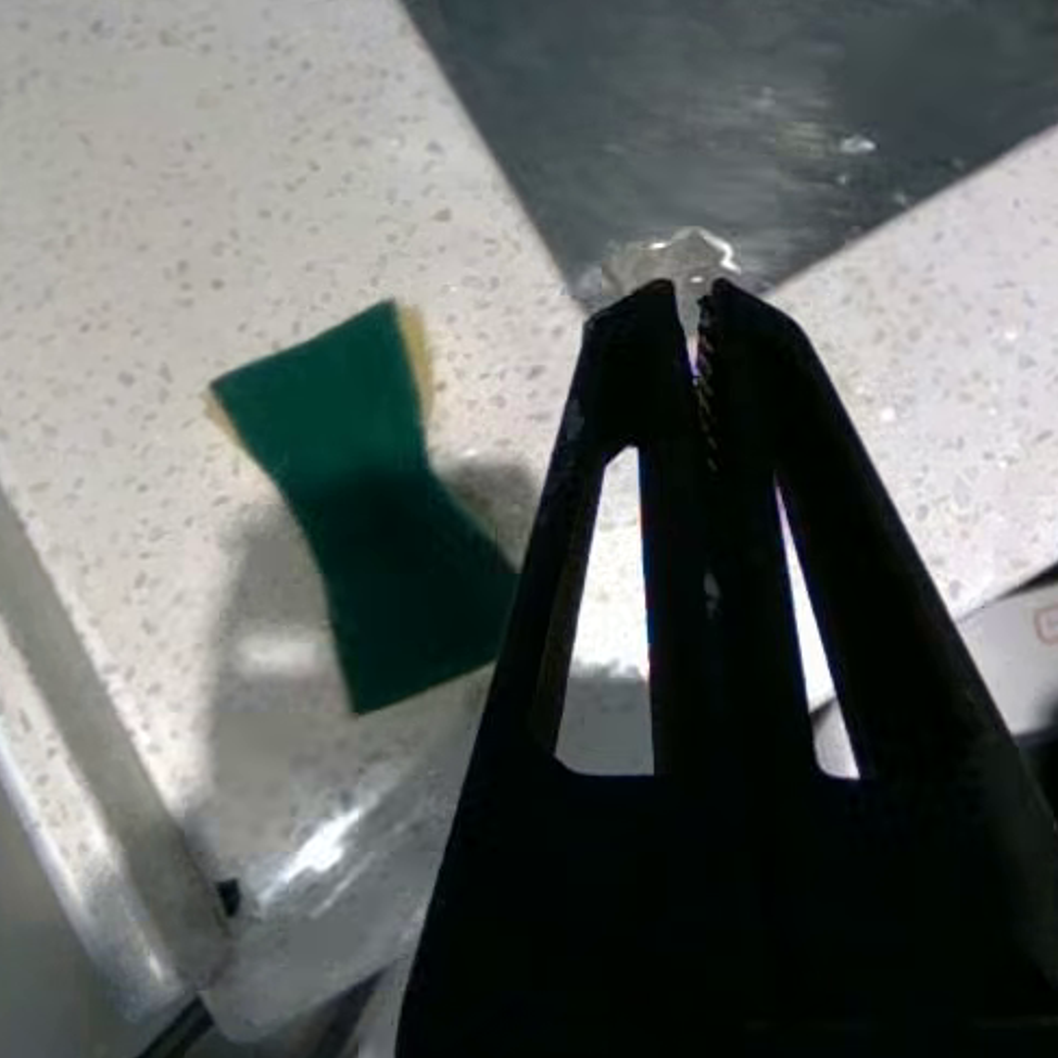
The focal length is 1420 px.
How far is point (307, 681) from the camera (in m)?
0.357
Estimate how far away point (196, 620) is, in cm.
35.9
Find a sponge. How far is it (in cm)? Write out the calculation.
Location: (320, 400)
Edge pixels: (305, 342), (453, 675)
Size in the image = √((453 - 305)² + (675 - 342)²) = 364 px
Physical size ≈ 9.1 cm
Depth = focal length · physical size / size in the image = 1420 · 9.1 / 364 = 35.5 cm
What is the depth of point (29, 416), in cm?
36.6
